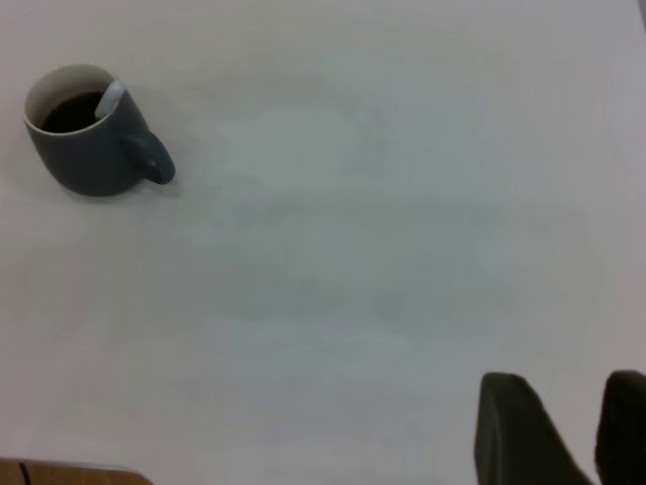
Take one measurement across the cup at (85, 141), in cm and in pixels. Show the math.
Physical size ≈ 11.0 cm
Edges: (46, 168), (137, 108)
Size in pixels = √((137 − 46)² + (168 − 108)²) = 109 px
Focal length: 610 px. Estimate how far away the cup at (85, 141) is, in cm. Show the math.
Distance = focal length × physical size / size in pixels = 610 × 11.0 / 109 = 61.6 cm
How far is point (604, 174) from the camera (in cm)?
65.6
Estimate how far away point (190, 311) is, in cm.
57.2
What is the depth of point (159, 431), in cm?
51.9
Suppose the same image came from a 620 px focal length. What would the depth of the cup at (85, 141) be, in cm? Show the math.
Distance = focal length × physical size / size in pixels = 620 × 11.0 / 109 = 62.6 cm
